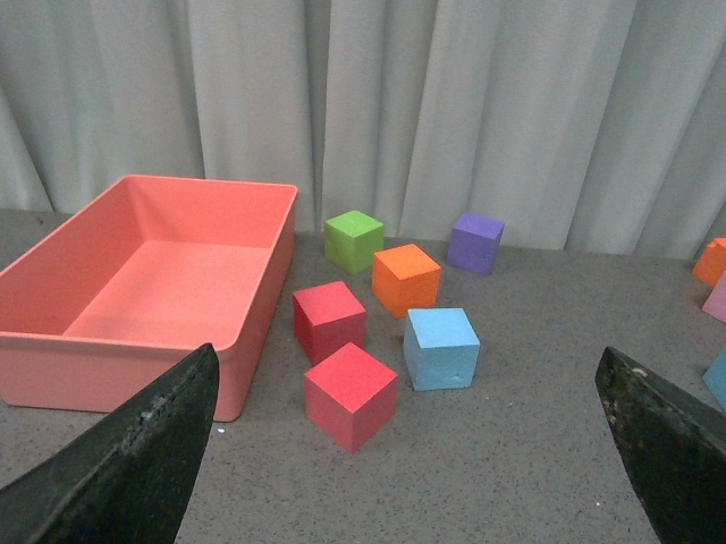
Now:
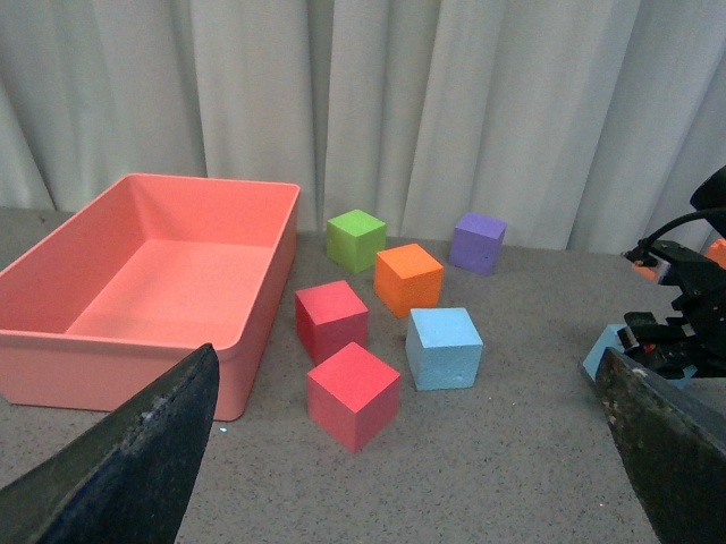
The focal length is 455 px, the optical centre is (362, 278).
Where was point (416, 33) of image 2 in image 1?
[413, 34]
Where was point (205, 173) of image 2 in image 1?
[203, 175]
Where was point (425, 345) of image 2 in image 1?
[423, 345]
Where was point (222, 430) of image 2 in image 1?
[220, 430]
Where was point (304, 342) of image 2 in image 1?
[302, 343]
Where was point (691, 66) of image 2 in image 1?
[687, 66]
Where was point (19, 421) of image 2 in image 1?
[18, 422]
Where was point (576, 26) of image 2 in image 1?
[573, 26]
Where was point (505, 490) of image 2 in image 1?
[502, 489]
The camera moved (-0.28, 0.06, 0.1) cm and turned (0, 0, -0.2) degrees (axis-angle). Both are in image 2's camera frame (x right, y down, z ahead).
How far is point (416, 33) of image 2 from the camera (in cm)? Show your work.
Match in image 1: (413, 34)
Lens distortion: small
With the camera's turn undone = (413, 34) rotated by (0, 0, 0.2) degrees = (414, 34)
Disparity in x = 414 - 416 = -2 px, too small to triangulate
Estimated depth: about 57.8 cm
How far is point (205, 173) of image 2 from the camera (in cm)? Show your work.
Match in image 1: (203, 175)
Lens distortion: small
With the camera's turn undone = (203, 175) rotated by (0, 0, 0.2) degrees = (203, 174)
Disparity in x = 203 - 205 = -2 px, too small to triangulate
Estimated depth: about 71.2 cm
